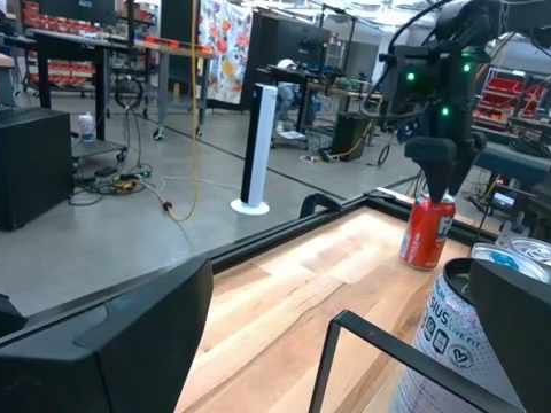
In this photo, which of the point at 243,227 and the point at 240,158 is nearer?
the point at 243,227

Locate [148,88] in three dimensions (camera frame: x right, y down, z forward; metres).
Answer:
(-1.265, -1.184, 3.865)

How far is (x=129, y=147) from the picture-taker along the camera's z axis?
11.206 ft

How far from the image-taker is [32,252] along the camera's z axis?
1.833 m

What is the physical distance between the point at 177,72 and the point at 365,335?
13.237ft

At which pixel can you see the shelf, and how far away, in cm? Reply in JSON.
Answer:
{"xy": [332, 355], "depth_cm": 17.2}

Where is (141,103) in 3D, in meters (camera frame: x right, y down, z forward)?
(-1.346, -1.043, 3.905)

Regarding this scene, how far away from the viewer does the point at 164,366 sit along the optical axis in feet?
0.263

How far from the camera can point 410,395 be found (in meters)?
0.184

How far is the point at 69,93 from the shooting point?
398.5cm

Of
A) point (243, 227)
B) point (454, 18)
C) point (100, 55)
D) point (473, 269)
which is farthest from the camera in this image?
point (100, 55)

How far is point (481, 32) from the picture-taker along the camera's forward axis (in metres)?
0.459

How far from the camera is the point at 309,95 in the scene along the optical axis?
438.8cm

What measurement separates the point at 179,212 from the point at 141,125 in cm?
190.4

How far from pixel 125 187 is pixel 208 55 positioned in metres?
1.669

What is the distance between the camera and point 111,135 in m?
3.520

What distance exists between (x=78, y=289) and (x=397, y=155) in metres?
4.134
